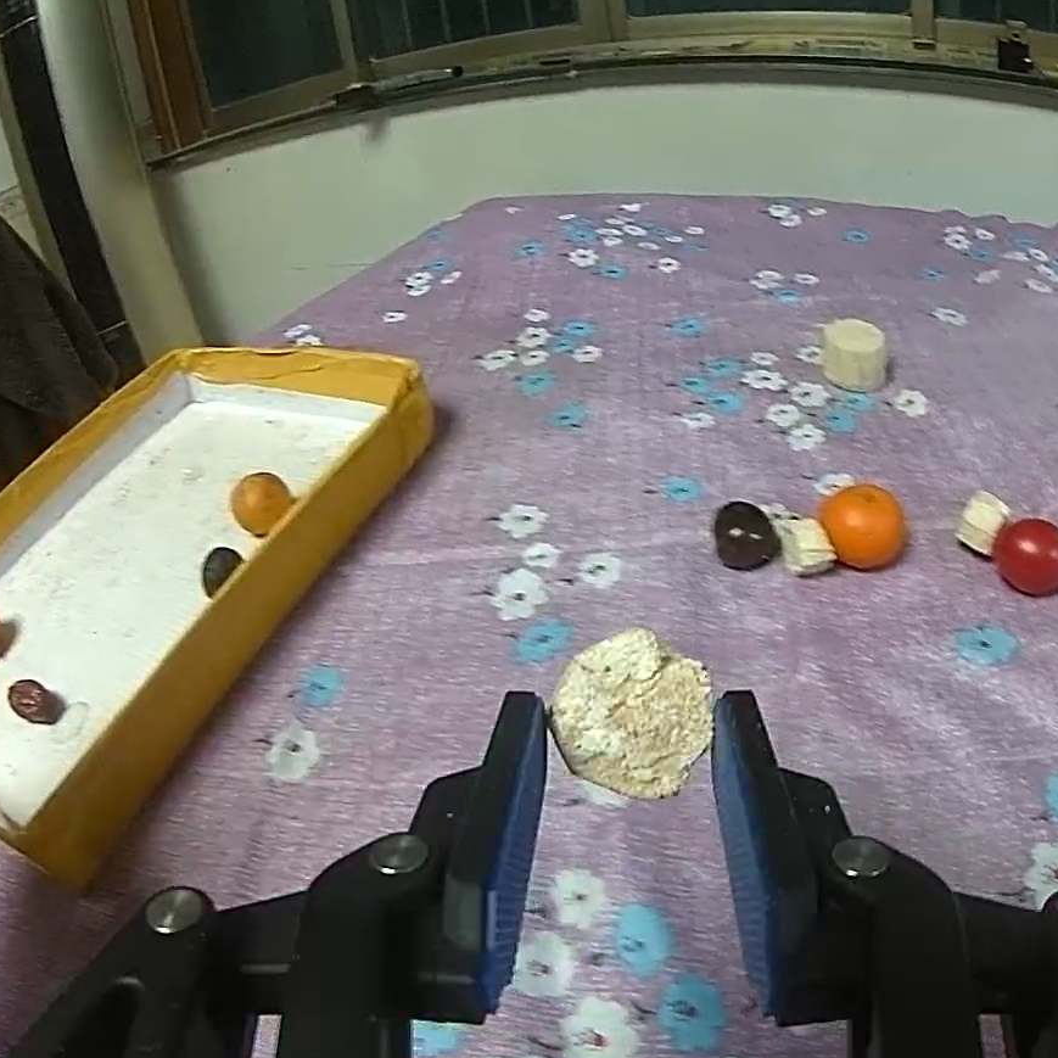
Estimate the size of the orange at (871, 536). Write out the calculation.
Physical size ≈ 3.4 cm
Edge pixels: (846, 487), (887, 566)
Apparent size = sqrt((887 - 846)^2 + (566 - 487)^2) = 89 px
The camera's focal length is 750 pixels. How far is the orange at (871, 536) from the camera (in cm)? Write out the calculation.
Distance from the camera = focal length * physical size / apparent size = 750 * 3.4 / 89 = 28.7 cm
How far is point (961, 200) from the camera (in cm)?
111.6
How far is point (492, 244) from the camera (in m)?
0.612
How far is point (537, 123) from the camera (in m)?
1.304
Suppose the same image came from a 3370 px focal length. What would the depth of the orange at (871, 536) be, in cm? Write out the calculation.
Distance from the camera = focal length * physical size / apparent size = 3370 * 3.4 / 89 = 128.7 cm
